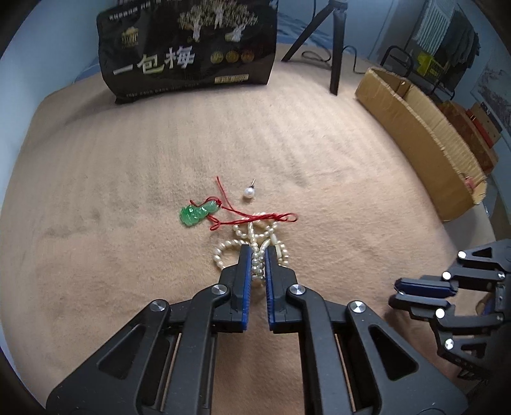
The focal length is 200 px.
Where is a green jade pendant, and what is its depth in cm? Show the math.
Position in the image: (190, 215)
Endpoints: (181, 220), (216, 202)
Size in the image = sqrt((216 - 181)**2 + (220 - 202)**2) = 39 px
Real size ~ 3.1 cm
Depth = focal length * real size / size in the image = 200 * 3.1 / 39 = 15.9 cm
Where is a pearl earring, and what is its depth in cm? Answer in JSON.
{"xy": [249, 192], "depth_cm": 15.8}
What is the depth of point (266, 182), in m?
0.169
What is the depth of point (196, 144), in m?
0.182
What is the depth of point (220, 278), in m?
0.094
